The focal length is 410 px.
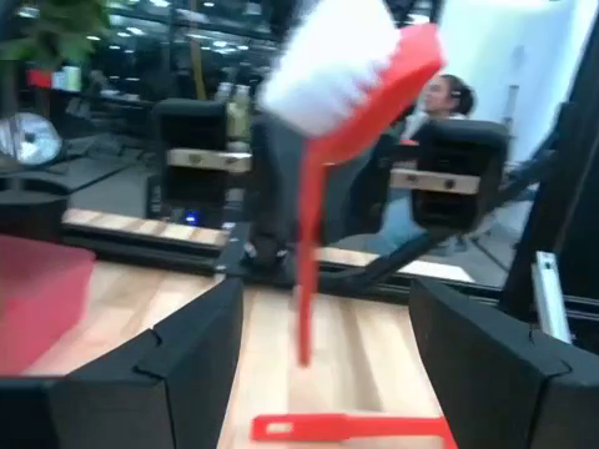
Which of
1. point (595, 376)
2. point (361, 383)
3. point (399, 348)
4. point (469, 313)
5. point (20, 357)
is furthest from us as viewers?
point (399, 348)

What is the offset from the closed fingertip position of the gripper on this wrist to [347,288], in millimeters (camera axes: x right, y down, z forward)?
(57, 68, 444)

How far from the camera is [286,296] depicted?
0.530 meters

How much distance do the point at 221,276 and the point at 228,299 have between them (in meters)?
0.451

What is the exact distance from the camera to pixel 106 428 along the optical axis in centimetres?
4.2

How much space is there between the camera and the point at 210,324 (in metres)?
0.076

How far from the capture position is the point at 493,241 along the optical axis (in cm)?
355.2

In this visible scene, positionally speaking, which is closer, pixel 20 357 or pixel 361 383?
pixel 20 357

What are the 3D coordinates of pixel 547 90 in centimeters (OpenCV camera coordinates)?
(240.8, -130.5, 395.5)

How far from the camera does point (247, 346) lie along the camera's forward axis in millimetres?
414

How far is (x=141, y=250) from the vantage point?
56.2cm

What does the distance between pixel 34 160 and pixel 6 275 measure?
389.3cm

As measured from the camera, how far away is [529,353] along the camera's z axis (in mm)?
65

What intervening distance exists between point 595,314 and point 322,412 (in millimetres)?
468

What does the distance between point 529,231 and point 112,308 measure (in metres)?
0.523

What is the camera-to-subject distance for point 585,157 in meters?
0.490

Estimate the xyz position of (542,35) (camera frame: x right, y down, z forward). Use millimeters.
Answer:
(2307, -1799, 3866)

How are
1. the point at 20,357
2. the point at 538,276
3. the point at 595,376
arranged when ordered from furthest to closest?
the point at 538,276, the point at 20,357, the point at 595,376

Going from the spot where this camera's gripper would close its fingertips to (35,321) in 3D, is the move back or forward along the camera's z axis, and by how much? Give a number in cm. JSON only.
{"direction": "forward", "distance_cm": 21.6}

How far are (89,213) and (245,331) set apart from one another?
407 mm

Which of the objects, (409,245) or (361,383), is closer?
(361,383)

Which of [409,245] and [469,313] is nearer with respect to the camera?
[469,313]

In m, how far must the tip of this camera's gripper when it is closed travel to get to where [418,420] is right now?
0.279

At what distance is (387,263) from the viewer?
547 mm

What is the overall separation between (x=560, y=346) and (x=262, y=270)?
0.485 meters

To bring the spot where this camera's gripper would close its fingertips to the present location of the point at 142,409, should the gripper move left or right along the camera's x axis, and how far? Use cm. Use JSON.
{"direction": "left", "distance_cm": 2.8}

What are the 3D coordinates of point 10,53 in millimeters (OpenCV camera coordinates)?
(-274, -163, 375)
